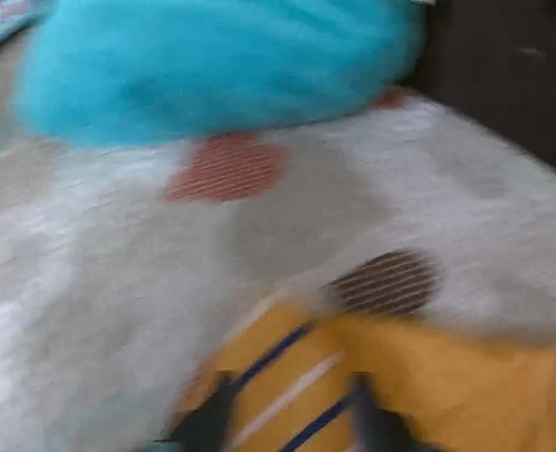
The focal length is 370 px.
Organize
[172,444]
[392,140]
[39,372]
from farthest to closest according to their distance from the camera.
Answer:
[392,140], [39,372], [172,444]

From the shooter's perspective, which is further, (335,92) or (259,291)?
(335,92)

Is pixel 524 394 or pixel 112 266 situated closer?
pixel 524 394

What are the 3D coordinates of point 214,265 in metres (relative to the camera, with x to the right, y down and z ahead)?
(-0.043, 0.026, 0.247)

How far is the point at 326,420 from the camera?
170mm

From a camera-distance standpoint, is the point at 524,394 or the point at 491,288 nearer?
the point at 524,394

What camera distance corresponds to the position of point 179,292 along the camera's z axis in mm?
237

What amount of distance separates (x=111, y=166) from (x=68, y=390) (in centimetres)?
19.6

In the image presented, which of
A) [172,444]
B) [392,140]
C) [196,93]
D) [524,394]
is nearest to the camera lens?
[172,444]

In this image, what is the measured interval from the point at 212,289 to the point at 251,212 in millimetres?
65

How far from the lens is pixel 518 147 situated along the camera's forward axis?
0.981 feet

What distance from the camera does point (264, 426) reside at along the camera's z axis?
16.8 cm

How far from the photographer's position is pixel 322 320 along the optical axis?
0.206 meters

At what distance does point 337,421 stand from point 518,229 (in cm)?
20.1

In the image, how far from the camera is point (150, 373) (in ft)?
0.674

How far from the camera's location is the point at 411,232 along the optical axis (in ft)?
0.813

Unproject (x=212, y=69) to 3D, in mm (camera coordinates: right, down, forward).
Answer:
(-47, -113, 244)

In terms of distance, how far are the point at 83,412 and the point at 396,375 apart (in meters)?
0.195

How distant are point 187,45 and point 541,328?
1.030ft

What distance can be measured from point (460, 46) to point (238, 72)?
21.2cm

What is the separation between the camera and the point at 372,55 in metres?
0.244

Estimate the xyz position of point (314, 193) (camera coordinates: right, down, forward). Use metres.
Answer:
(0.027, -0.024, 0.274)

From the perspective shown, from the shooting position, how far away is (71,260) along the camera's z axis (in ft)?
0.839
